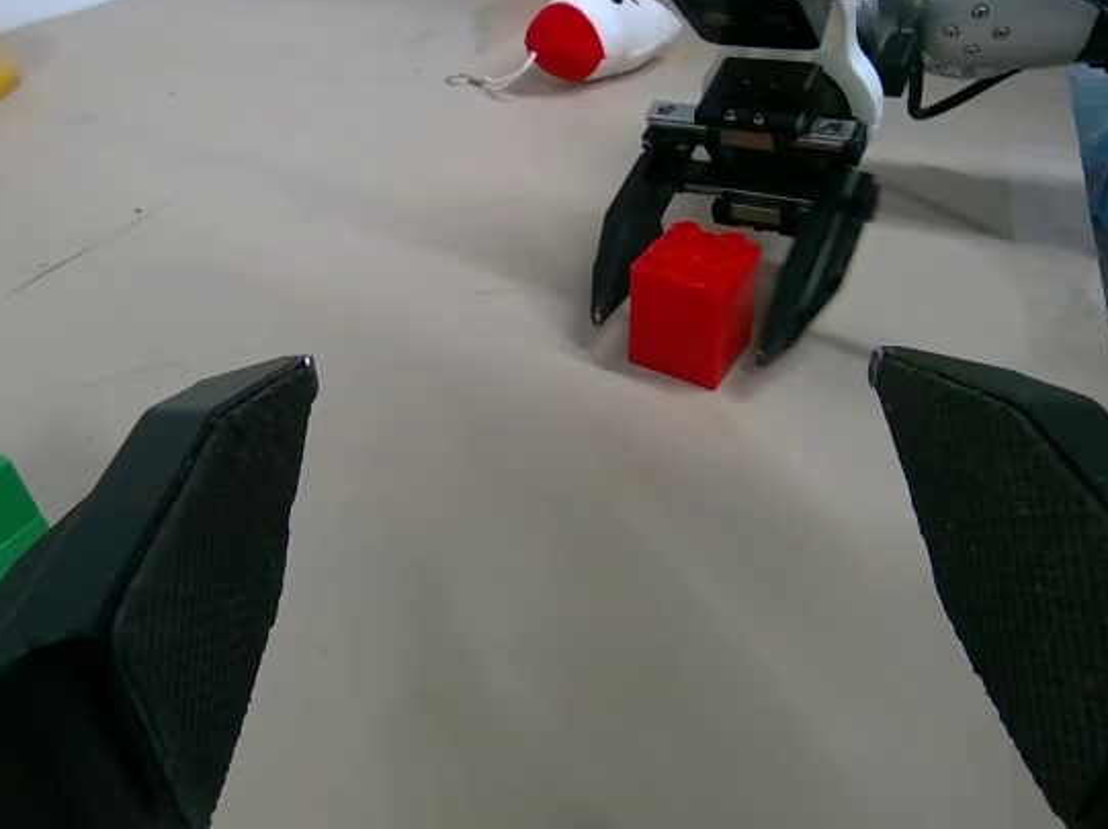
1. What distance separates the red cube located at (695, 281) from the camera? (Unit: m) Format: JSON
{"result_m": 0.239}
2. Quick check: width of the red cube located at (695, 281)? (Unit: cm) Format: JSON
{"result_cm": 4.0}
